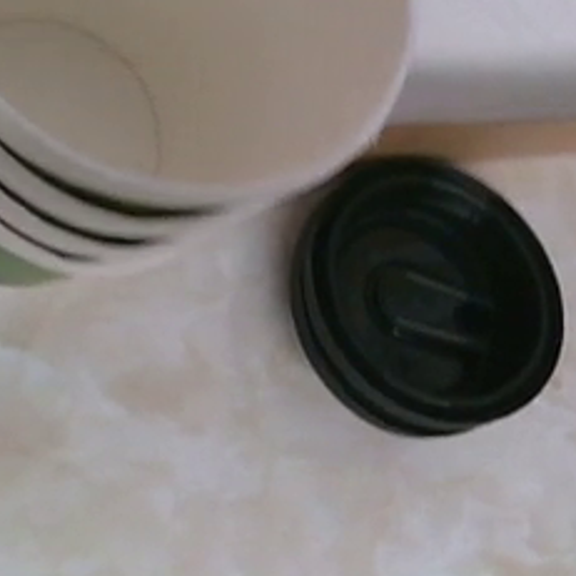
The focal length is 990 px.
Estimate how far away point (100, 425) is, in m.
0.290
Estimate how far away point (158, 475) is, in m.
0.294
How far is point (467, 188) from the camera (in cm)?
33.2
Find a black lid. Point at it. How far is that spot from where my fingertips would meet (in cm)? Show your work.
Where the fingertips would meet: pixel (296, 573), depth ≈ 9.4 cm
Black lid: pixel (430, 312), depth ≈ 32.2 cm
Forward = object depth - fingertip depth = 32.2 - 9.4 = 22.8 cm
Right of the fingertips ≈ 4.6 cm
Down from the fingertips ≈ -0.2 cm
Total distance = √(forward² + right² + down²) = √(22.8² + 4.6² + (-0.2)²) = 23.3 cm
